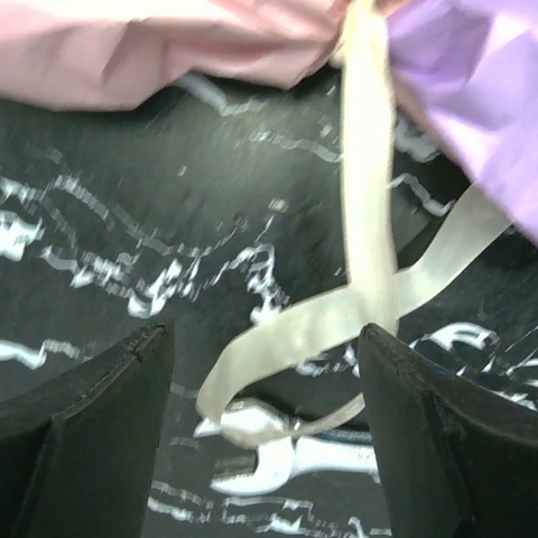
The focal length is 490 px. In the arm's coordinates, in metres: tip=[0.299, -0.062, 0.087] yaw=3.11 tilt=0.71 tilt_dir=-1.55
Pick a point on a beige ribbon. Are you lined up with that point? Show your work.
Beige ribbon: at (302, 336)
Going straight down, the gripper lands at: (273, 286)
Error right in the picture ≈ 0.014 m
Error up in the picture ≈ -0.024 m
Picture right, in the arm's axes = (cos(yaw), sin(yaw)) = (cos(3.11), sin(3.11)) = (-1.000, 0.032)
Picture up, in the arm's axes = (-sin(yaw), cos(yaw)) = (-0.032, -1.000)
Move = error right · picture right + error up · picture up = 0.014 · (-1.000, 0.032) + (-0.024) · (-0.032, -1.000) = (-0.013, 0.024) m
New position = tip + move = (0.299, -0.062) + (-0.013, 0.024) = (0.286, -0.038) m
Length of the move = √((-0.013)² + 0.024²) = 0.027 m
Lined up (within 0.02 m)? 0.027 ≥ 0.02, so no
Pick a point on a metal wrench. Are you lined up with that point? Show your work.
Metal wrench: at (288, 458)
Going straight down, the gripper lands at: (273, 286)
Error right in the picture ≈ 0.009 m
Error up in the picture ≈ -0.082 m
Picture right, in the arm's axes = (cos(yaw), sin(yaw)) = (cos(3.11), sin(3.11)) = (-1.000, 0.032)
Picture up, in the arm's axes = (-sin(yaw), cos(yaw)) = (-0.032, -1.000)
Move = error right · picture right + error up · picture up = 0.009 · (-1.000, 0.032) + (-0.082) · (-0.032, -1.000) = (-0.006, 0.082) m
New position = tip + move = (0.299, -0.062) + (-0.006, 0.082) = (0.293, 0.020) m
Length of the move = √((-0.006)² + 0.082²) = 0.082 m
Lined up (within 0.02 m)? 0.082 ≥ 0.02, so no
